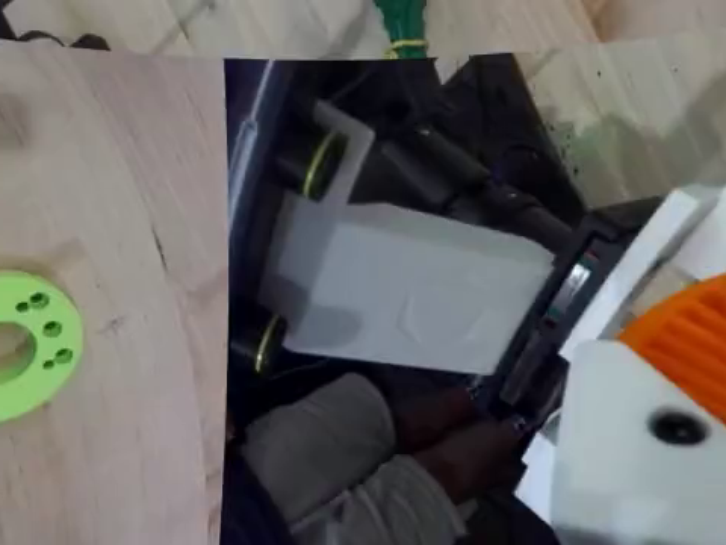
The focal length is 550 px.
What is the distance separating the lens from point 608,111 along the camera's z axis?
1.080 ft

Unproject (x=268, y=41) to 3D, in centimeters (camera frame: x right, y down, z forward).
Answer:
(-6.4, -15.6, 36.8)

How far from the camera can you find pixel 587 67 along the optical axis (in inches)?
12.86

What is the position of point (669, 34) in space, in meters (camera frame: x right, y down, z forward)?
(0.167, -0.131, 0.313)

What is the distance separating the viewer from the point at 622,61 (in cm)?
32.2

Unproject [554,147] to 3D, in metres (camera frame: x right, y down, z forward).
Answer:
(0.114, -0.075, 0.340)

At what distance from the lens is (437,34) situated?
34.2 cm

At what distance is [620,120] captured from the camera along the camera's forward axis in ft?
1.078

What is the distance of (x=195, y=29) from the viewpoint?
37.9 centimetres

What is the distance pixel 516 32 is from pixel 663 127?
99 millimetres

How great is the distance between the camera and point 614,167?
0.335 metres

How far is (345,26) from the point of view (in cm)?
35.4

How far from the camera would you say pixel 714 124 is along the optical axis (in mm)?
318

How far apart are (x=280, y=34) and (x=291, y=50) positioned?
0.043 ft
